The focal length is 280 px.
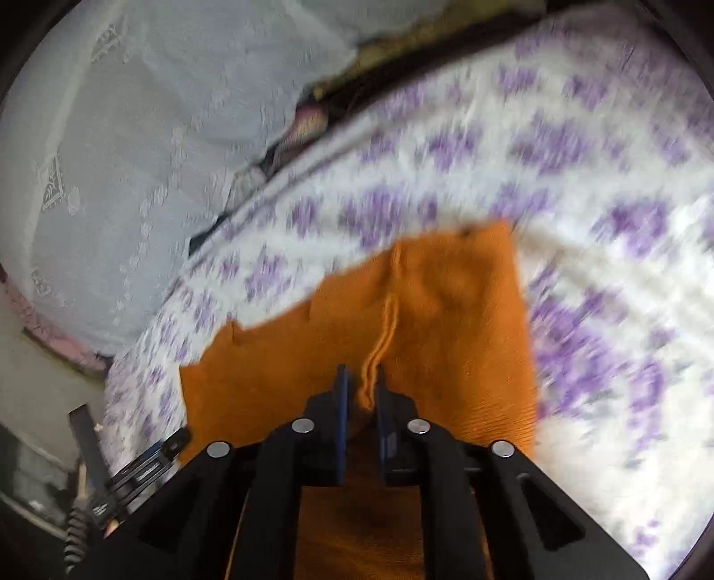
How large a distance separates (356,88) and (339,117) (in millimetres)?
69

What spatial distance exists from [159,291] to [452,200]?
0.814 meters

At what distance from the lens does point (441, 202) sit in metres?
0.169

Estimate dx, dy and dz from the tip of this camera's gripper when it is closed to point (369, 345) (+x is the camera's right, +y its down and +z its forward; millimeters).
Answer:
(4, -16, 6)

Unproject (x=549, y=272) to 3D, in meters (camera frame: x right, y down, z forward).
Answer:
(0.094, -0.015, 0.112)

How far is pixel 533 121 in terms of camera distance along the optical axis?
0.158m

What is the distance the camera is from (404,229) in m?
0.192

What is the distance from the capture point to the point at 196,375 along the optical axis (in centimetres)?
23.7

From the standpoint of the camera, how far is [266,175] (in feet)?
1.616

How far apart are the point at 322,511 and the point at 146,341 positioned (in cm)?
66.6

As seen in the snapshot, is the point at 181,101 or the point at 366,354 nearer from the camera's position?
the point at 366,354

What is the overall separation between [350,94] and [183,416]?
556 millimetres

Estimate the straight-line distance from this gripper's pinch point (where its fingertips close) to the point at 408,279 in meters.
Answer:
0.058

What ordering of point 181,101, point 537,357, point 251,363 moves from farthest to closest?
point 181,101, point 251,363, point 537,357

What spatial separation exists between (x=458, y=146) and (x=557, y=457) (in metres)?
0.228

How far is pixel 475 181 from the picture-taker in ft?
0.570

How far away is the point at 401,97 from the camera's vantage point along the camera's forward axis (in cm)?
21.4

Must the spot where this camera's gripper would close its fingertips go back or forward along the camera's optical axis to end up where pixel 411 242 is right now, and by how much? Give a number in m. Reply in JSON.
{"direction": "forward", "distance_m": 0.033}

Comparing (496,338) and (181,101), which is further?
(181,101)

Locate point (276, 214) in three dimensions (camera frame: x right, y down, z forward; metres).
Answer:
(-0.098, -0.106, 0.306)

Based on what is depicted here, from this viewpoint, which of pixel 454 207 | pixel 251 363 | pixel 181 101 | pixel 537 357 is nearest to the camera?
pixel 537 357

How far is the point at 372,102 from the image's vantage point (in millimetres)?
377

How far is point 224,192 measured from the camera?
19.31 inches

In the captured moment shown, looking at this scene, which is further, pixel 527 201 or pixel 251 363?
pixel 251 363

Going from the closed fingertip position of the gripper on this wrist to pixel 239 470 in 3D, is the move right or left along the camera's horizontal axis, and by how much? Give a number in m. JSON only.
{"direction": "left", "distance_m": 0.035}

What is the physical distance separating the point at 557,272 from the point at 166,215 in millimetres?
716

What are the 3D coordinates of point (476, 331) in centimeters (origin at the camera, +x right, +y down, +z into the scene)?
(4.8, 1.2, 10.6)
